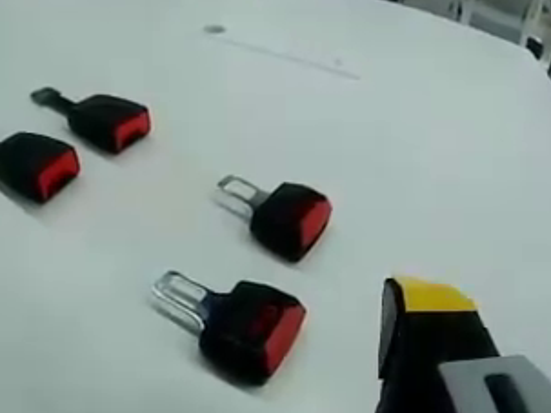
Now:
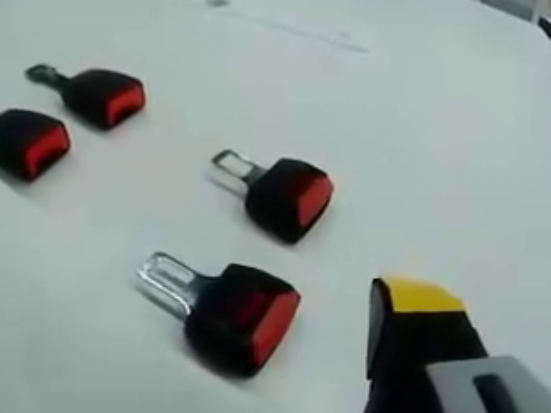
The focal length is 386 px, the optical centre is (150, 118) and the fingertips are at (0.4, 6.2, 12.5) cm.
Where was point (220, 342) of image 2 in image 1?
[233, 353]
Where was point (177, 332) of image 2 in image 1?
[191, 345]
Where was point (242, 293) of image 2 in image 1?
[253, 308]
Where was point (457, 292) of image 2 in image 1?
[467, 293]
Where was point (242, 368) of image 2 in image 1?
[253, 377]
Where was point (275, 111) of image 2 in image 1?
[273, 135]
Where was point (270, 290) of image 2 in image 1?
[279, 304]
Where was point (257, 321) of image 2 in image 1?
[267, 333]
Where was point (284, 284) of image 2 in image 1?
[292, 299]
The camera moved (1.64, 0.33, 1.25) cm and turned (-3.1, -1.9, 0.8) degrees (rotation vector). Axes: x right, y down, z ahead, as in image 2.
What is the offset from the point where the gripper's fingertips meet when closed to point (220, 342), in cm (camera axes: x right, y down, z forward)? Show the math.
Same point in image 1: (233, 353)
Lens distortion: too large to triangulate
Estimated depth ≈ 16.0 cm
Right of the camera ≈ 3.4 cm
Down from the camera ≈ 10.7 cm
From the fingertips = (right, down, depth) - fingertips = (3.4, 10.7, 16.0) - (0.4, 6.2, 12.5) = (3.0, 4.5, 3.5) cm
Would the fingertips close on that exact spot? no
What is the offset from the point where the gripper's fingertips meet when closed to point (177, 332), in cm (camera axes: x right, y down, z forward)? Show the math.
Same point in image 1: (191, 345)
Lens distortion: too large to triangulate
Estimated depth ≈ 18.5 cm
Right of the camera ≈ 1.4 cm
Down from the camera ≈ 11.5 cm
From the fingertips = (right, down, depth) - fingertips = (1.4, 11.5, 18.5) - (0.4, 6.2, 12.5) = (1.0, 5.3, 6.0) cm
Would the fingertips close on that exact spot? no
